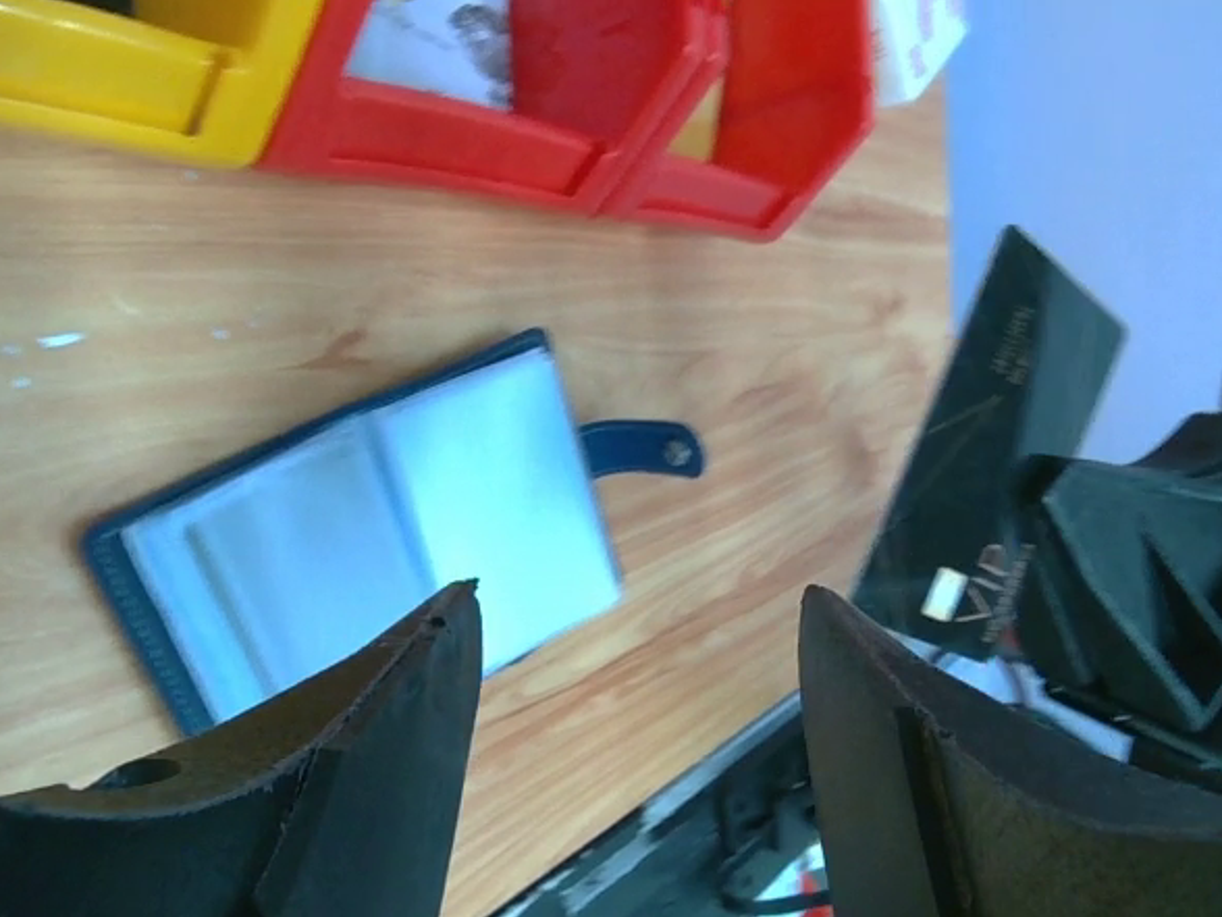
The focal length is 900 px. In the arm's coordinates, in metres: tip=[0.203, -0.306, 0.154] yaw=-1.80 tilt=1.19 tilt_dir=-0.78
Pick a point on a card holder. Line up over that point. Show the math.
Card holder: at (264, 562)
Going straight down, the gripper lands at: (226, 566)
Error right in the image ≈ 0.010 m
Error up in the image ≈ 0.000 m
Image right, in the arm's axes = (cos(yaw), sin(yaw)) = (cos(-1.80), sin(-1.80)) = (-0.227, -0.974)
Image up, in the arm's axes = (-sin(yaw), cos(yaw)) = (0.974, -0.227)
Move = error right × image right + error up × image up = 0.010 × (-0.227, -0.974) + 0.000 × (0.974, -0.227) = (-0.002, -0.010) m
New position = tip + move = (0.203, -0.306) + (-0.002, -0.010) = (0.201, -0.316) m
Length of the move = √((-0.002)² + (-0.010)²) = 0.010 m
Already lined up (within 0.02 m)? 0.010 < 0.02, so yes
